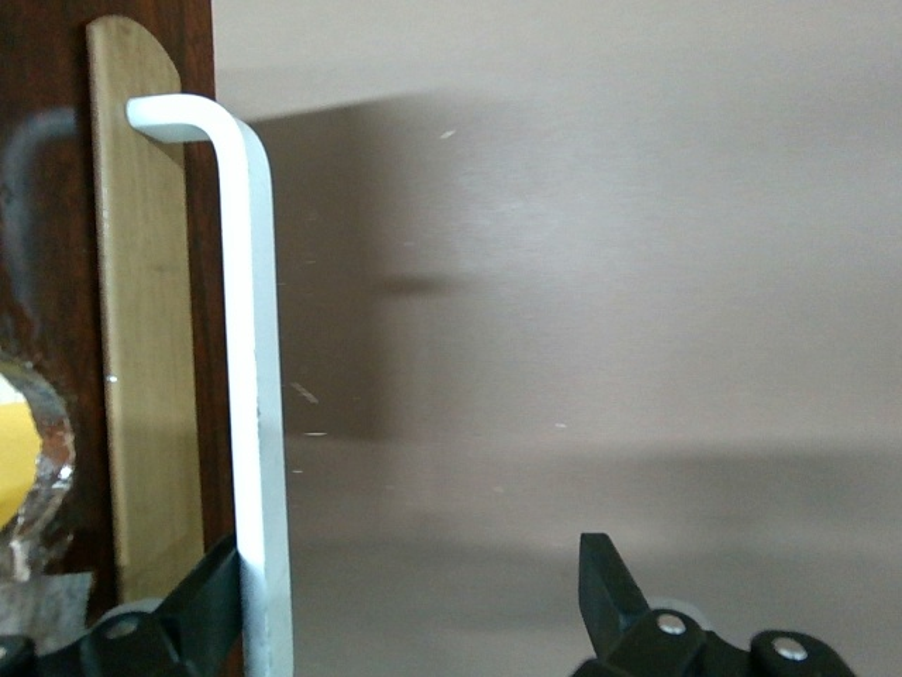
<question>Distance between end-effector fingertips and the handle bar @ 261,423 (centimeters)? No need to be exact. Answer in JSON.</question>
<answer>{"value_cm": 7}</answer>
